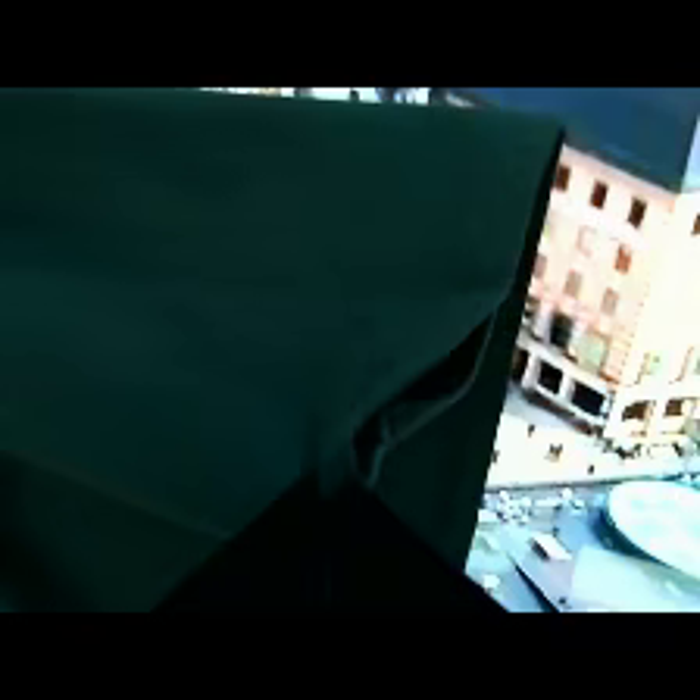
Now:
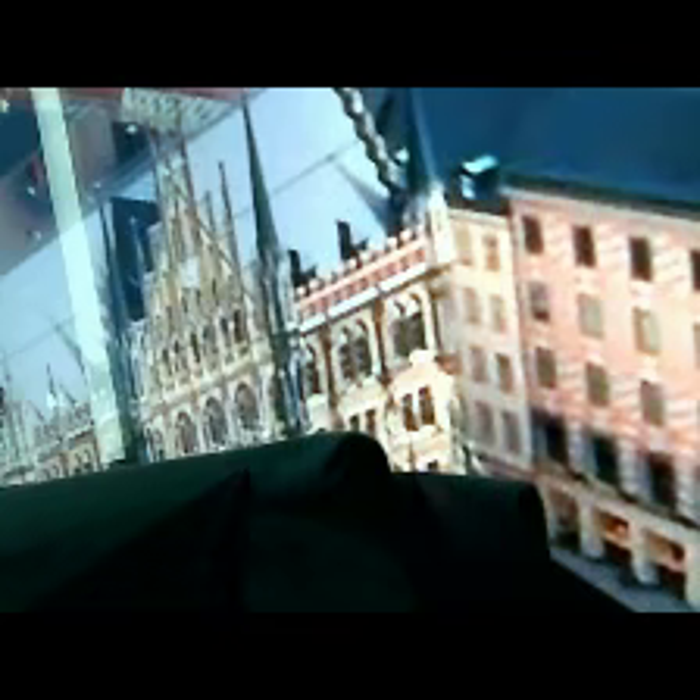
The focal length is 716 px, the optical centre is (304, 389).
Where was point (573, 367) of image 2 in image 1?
[561, 268]
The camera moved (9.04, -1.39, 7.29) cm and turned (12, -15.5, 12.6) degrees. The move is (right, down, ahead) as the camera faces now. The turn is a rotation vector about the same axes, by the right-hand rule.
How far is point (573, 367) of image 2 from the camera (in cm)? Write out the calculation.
In image 1: (561, 268)
Lens distortion: small
Without the rotation = (561, 268) rotated by (-12, 15.5, -12.6) degrees = (777, 330)
Shift in x = 777 - 573 = 204 px
Pixels from centre = 777 - 304 = 473 px
Depth = (focal length · move right - pixels from centre · move ahead) / shift = (716 · 9.04 - 473 · 7.29) / 204 = (6472.64 - 3448.17) / 204 = 3024.47 / 204 = 14.8 cm
